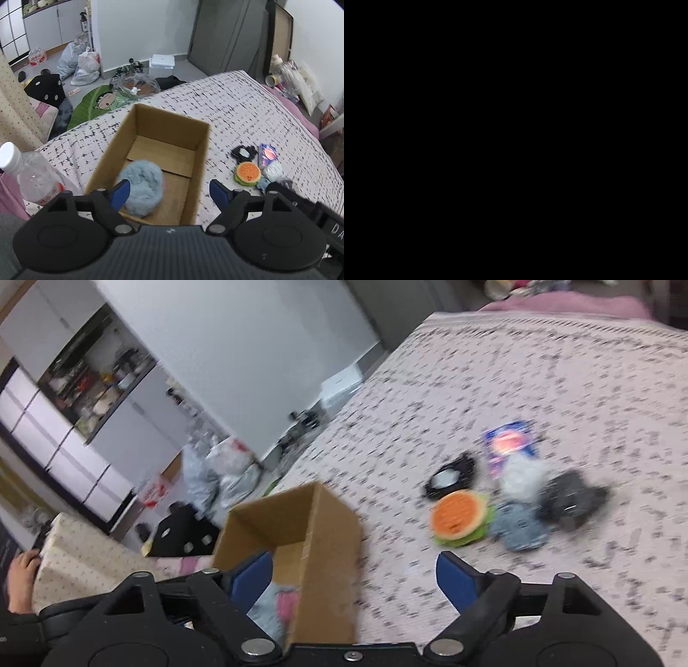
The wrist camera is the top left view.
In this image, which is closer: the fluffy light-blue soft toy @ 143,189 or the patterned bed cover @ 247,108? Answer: The fluffy light-blue soft toy
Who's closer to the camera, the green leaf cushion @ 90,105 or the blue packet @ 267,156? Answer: The blue packet
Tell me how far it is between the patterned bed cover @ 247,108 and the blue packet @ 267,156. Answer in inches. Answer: Approx. 8 inches
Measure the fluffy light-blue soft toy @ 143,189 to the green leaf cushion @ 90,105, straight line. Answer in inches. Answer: Approx. 39 inches
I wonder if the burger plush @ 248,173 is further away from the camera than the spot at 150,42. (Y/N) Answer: N
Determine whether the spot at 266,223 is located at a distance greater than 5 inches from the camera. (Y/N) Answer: N
